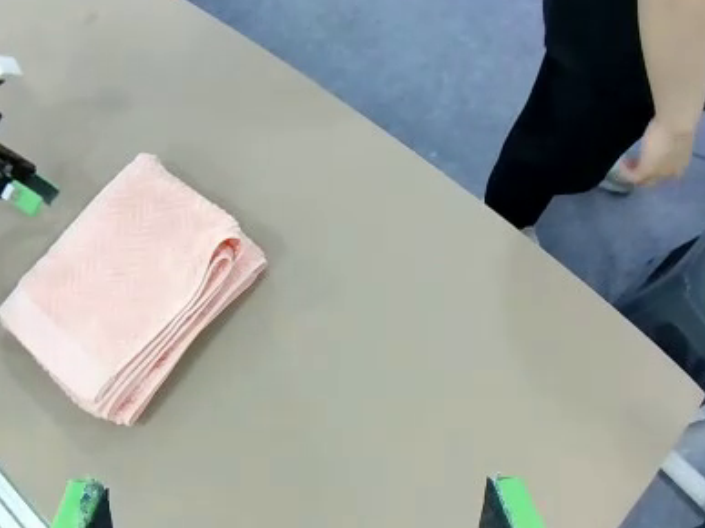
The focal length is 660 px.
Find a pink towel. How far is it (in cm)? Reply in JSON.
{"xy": [153, 261], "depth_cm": 69.3}
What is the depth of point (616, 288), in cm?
156.9
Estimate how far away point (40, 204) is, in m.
0.700
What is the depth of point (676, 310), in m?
1.124
